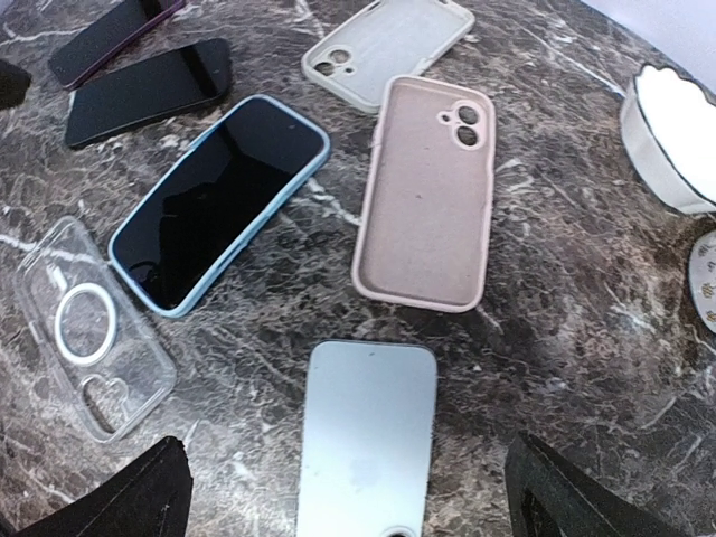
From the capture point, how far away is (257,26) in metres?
0.276

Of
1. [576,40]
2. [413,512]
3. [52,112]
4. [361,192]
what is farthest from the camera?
[576,40]

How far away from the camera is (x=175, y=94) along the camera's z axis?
24.7 cm

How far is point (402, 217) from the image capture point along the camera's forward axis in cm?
22.3

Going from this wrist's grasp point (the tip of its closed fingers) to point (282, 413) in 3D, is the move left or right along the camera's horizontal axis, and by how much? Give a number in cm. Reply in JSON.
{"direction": "left", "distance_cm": 3.7}

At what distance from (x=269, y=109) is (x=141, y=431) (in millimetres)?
223

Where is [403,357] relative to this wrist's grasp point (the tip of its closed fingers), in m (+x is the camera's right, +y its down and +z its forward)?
(0.030, -0.004, 0.110)

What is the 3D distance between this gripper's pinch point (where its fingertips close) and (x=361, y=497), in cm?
11.6

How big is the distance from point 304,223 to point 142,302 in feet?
0.376

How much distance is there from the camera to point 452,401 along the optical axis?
204 millimetres

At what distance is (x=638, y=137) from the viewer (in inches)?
8.81

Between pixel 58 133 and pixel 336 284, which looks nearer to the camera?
pixel 336 284

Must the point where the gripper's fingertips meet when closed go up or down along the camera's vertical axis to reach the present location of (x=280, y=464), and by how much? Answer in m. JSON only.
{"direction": "down", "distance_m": 0.058}

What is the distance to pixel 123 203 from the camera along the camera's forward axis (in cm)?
23.4

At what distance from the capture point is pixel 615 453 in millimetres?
192

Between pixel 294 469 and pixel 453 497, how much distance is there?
9.3cm

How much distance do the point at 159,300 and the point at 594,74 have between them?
1.301ft

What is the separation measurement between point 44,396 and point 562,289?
35.8 cm

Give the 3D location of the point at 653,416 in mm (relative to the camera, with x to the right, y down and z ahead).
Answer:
(217, 104, 197)

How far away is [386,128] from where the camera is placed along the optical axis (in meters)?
0.231

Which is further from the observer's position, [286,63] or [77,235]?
[286,63]

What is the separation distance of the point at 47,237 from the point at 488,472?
1.123ft

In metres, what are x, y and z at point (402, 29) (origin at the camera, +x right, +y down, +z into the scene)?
(0.044, -0.195, 0.268)

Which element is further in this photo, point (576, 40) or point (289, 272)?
point (576, 40)

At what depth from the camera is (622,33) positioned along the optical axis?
0.292 meters

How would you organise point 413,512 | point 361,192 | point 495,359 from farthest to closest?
point 361,192 → point 495,359 → point 413,512

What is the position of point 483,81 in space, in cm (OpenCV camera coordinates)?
(10.6, -14.7, 26.2)
